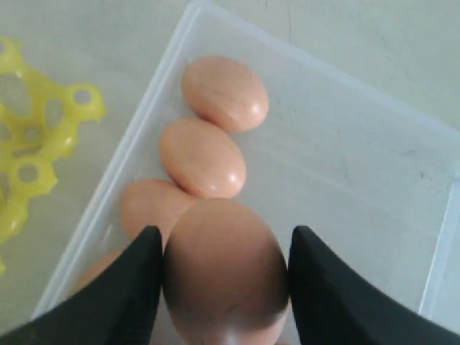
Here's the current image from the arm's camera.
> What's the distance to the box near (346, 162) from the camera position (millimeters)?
Approximately 267 mm.
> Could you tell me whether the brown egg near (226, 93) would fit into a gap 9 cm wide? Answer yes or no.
Yes.
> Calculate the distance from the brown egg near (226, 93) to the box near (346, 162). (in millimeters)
About 112 mm, straight-line.
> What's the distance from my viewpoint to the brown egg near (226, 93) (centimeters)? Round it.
Its depth is about 21 cm.
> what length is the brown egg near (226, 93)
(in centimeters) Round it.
That's around 6 cm.
